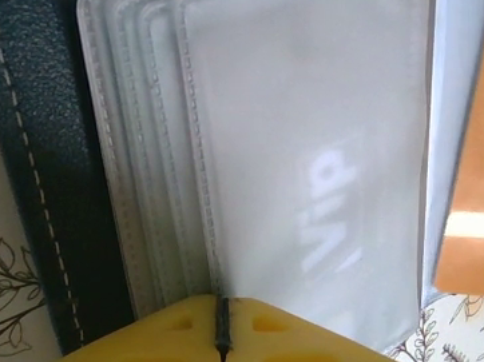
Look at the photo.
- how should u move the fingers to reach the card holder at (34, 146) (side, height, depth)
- Left by 26 mm, up by 39 mm and back by 5 mm
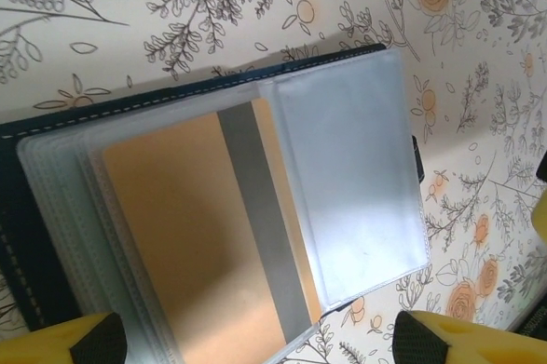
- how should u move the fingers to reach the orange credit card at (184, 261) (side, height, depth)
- Left by 22 mm, up by 8 mm and forward by 19 mm
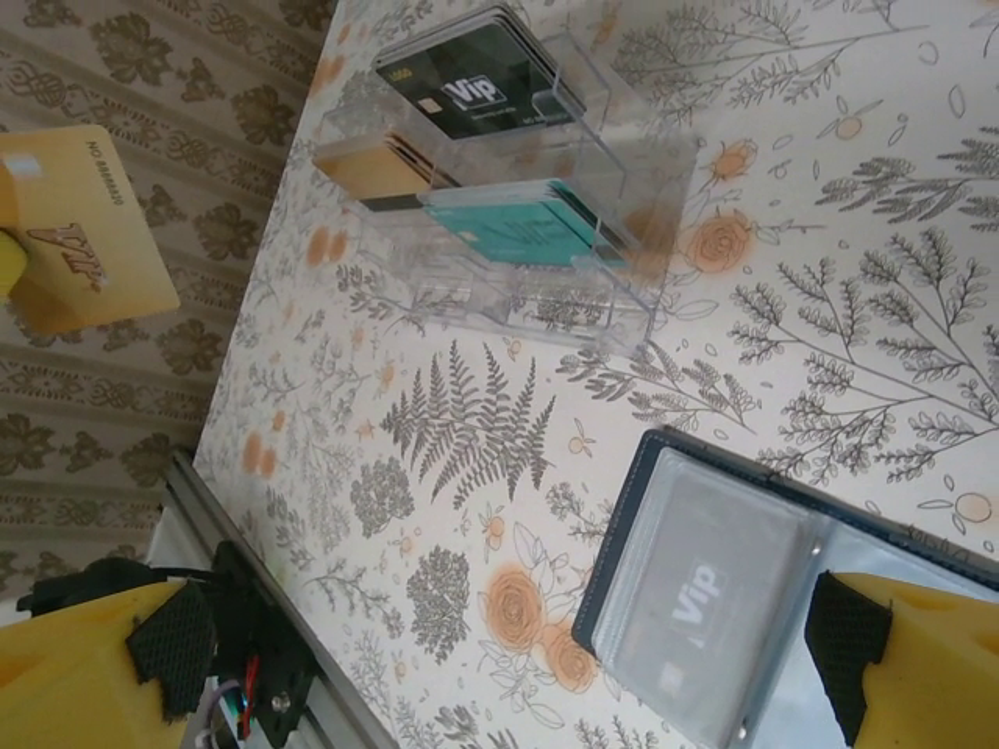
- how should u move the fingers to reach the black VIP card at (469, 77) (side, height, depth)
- Left by 14 mm, up by 77 mm and forward by 210 mm
